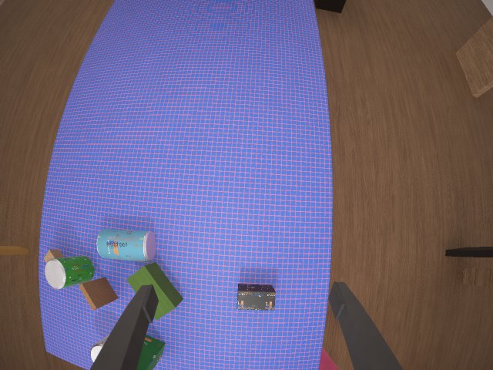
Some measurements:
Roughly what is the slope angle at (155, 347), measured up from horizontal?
90°
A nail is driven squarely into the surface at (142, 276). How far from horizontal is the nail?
90°
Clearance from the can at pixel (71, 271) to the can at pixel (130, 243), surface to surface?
0.057 metres
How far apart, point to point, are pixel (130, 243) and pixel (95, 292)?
0.143 metres
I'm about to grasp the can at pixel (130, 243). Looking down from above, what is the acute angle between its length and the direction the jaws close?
1°
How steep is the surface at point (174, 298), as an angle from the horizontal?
89°
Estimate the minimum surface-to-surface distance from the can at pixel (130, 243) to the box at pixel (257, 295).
0.188 metres
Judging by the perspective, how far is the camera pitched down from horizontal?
79°
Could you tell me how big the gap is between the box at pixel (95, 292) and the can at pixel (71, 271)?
0.024 metres
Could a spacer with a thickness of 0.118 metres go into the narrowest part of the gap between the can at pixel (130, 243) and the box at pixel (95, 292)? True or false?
false
